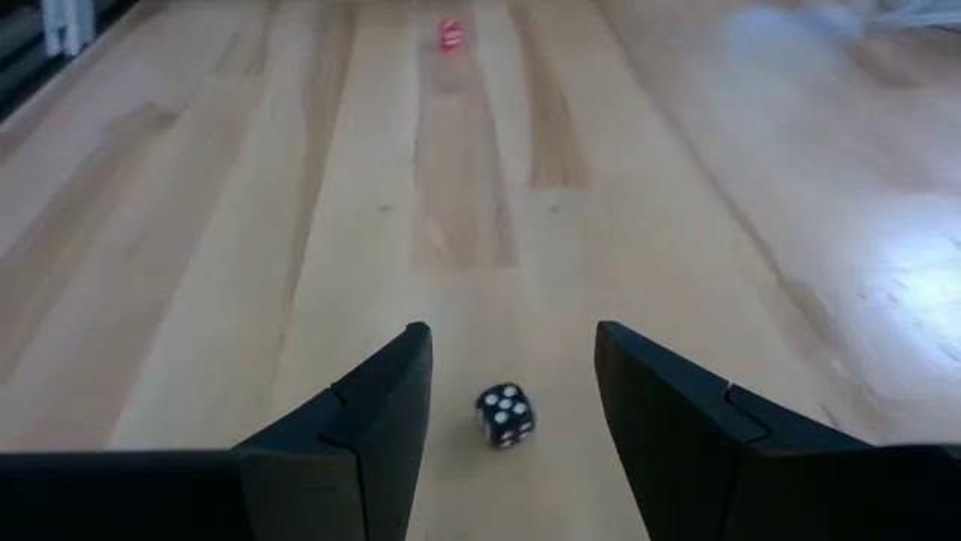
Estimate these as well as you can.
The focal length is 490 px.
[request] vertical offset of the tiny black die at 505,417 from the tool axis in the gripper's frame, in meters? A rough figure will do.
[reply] The gripper should go 0.03 m down.
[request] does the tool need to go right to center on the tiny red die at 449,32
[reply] Nope.
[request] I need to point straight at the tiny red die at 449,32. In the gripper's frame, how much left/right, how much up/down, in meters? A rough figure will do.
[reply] Shift 0.03 m left and 0.09 m up.
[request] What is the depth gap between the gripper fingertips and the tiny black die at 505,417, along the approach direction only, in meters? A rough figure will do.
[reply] Roughly 0.02 m.
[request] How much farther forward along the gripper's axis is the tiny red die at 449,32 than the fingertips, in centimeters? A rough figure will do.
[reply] The tiny red die at 449,32: 27 cm.
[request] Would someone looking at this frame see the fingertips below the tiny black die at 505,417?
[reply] Nope.
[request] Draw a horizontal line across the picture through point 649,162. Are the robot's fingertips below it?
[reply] Yep.
